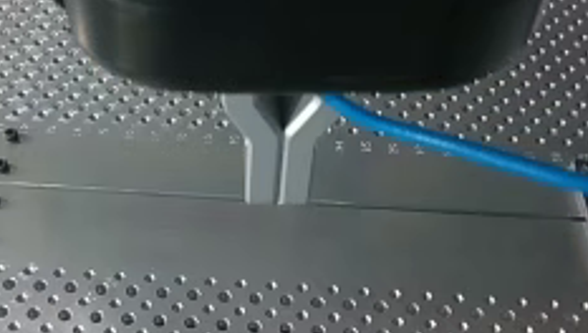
Measured from the camera, the surface at 410,271 is 519 millimetres away.
The vector from the surface at 566,18 to the surface at 410,271 has a length of 310 millimetres.
Out of the surface at 129,137 and the surface at 566,18, the one further from the camera is the surface at 566,18.
The distance from the camera to the surface at 16,81 is 595 millimetres.
The surface at 470,114 lies at roughly 614 millimetres from the camera.
In the real scene, the surface at 470,114 and the surface at 198,150 are separated by 215 millimetres, point to point.
The depth at the surface at 104,256 is 503 millimetres.
